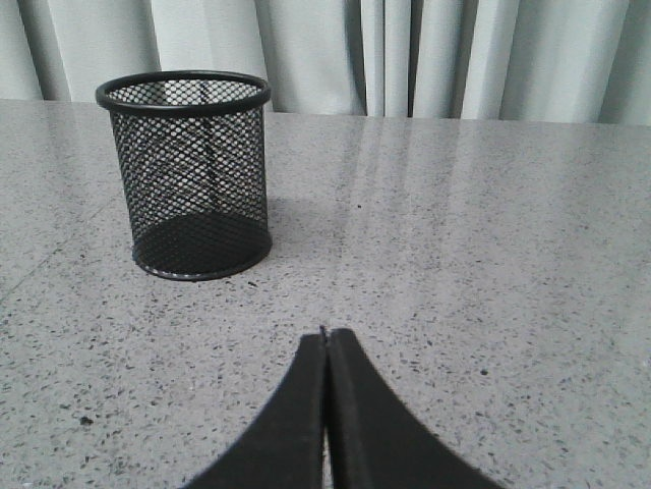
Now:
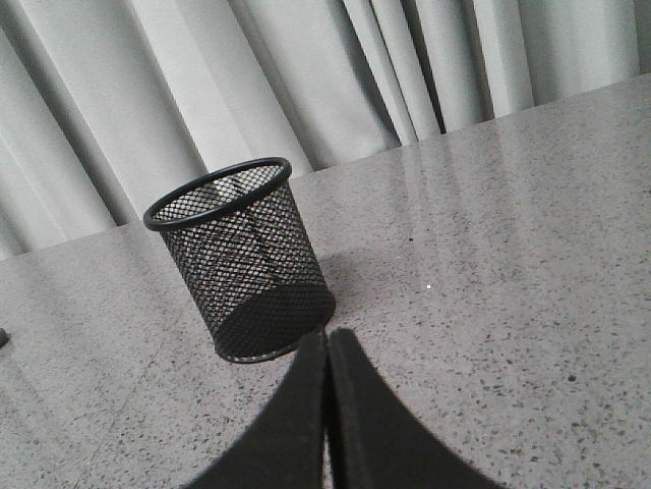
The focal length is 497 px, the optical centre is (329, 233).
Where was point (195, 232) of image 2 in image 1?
[153, 125]
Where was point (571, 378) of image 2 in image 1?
[483, 372]
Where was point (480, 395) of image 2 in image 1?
[396, 366]
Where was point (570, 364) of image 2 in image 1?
[485, 359]
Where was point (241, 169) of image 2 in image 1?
[214, 78]
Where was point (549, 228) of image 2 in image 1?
[491, 234]
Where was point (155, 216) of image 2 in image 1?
[109, 93]
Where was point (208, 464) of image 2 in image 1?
[102, 367]
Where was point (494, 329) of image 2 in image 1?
[422, 310]
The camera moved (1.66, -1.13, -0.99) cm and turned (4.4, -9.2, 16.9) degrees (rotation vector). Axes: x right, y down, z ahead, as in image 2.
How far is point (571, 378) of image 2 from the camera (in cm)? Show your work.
Match in image 1: (483, 372)
Lens distortion: small
With the camera's turn undone = (483, 372) rotated by (-4.4, 9.2, -16.9) degrees = (624, 357)
Parallax in x = 624 - 571 = 53 px
Pixels from centre = 624 - 329 = 295 px
Depth = (focal length × move right - pixels from centre × move ahead) / parallax = (497 × 1.66 - 295 × (-0.99)) / 53 = (825.02 - (-292.05)) / 53 = 1117.07 / 53 = 21.1 cm
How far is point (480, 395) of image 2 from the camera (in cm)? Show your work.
Match in image 1: (396, 366)
Lens distortion: small
With the camera's turn undone = (396, 366) rotated by (-4.4, 9.2, -16.9) degrees = (526, 375)
Parallax in x = 526 - 480 = 46 px
Pixels from centre = 526 - 329 = 197 px
Depth = (focal length × move right - pixels from centre × move ahead) / parallax = (497 × 1.66 - 197 × (-0.99)) / 46 = (825.02 - (-195.03)) / 46 = 1020.05 / 46 = 22.2 cm
